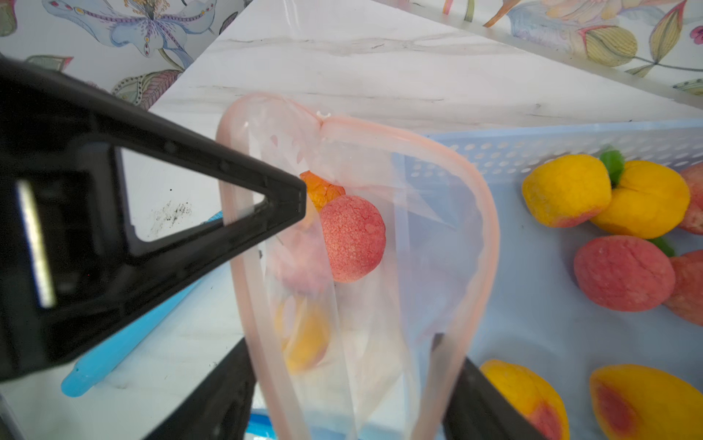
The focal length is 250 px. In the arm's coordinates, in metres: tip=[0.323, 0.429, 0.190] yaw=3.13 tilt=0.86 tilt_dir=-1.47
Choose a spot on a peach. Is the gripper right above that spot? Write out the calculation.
Peach: at (623, 269)
Spot straight below the gripper: (365, 331)
Gap right in the picture ≈ 0.213 m
Gap up in the picture ≈ 0.047 m
Picture right, in the arm's axes = (cos(yaw), sin(yaw)) = (cos(3.13), sin(3.13)) = (-1.000, 0.012)
Picture up, in the arm's axes = (-sin(yaw), cos(yaw)) = (-0.012, -1.000)
Move = gap right × picture right + gap up × picture up = 0.213 × (-1.000, 0.012) + 0.047 × (-0.012, -1.000) = (-0.214, -0.044) m
New position = tip + move = (0.323, 0.429) + (-0.214, -0.044) = (0.109, 0.385) m
Distance to move = √((-0.214)² + (-0.044)²) = 0.218 m
Lined up (within 0.02 m)? 0.218 ≥ 0.02, so no
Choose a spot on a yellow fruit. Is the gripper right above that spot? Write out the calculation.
Yellow fruit: at (567, 185)
Spot straight below the gripper: (365, 331)
Gap right in the picture ≈ 0.185 m
Gap up in the picture ≈ 0.115 m
Picture right, in the arm's axes = (cos(yaw), sin(yaw)) = (cos(3.13), sin(3.13)) = (-1.000, 0.012)
Picture up, in the arm's axes = (-sin(yaw), cos(yaw)) = (-0.012, -1.000)
Move = gap right × picture right + gap up × picture up = 0.185 × (-1.000, 0.012) + 0.115 × (-0.012, -1.000) = (-0.186, -0.113) m
New position = tip + move = (0.323, 0.429) + (-0.186, -0.113) = (0.137, 0.316) m
Distance to move = √((-0.186)² + (-0.113)²) = 0.218 m
Lined up (within 0.02 m)? 0.218 ≥ 0.02, so no
